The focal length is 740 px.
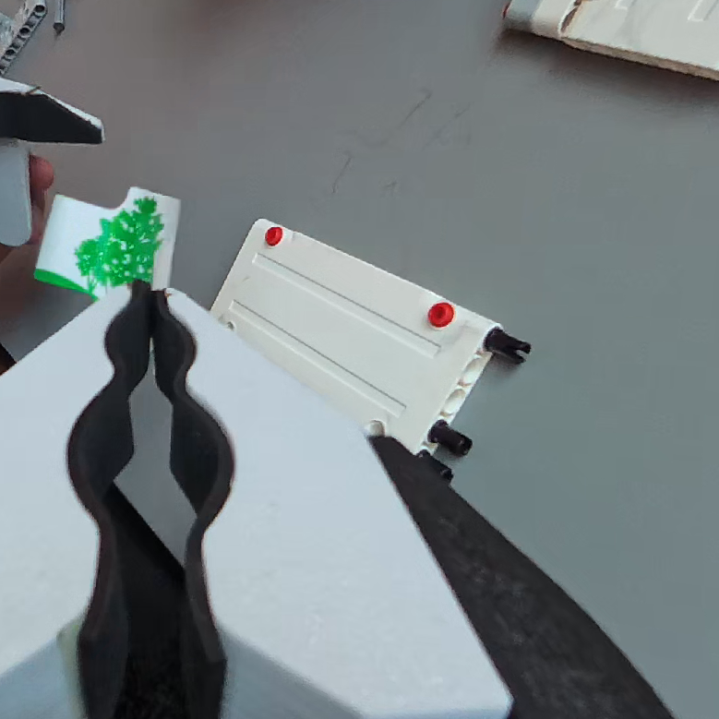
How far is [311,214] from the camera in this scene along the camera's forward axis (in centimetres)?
23.1

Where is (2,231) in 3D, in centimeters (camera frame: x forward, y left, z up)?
(25.7, 13.4, 4.9)

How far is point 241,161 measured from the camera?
0.256 metres

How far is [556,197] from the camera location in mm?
186

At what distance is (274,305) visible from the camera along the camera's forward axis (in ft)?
0.722

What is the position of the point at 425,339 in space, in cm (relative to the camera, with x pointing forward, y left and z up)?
(19.1, -1.3, 0.5)

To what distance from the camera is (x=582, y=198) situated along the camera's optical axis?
18.3 cm

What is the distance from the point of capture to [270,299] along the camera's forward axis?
221 millimetres

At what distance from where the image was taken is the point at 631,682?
0.246 ft

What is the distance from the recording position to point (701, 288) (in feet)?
0.541

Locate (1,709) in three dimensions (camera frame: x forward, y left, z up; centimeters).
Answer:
(5.9, 3.1, -3.1)

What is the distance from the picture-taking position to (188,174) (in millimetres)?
271
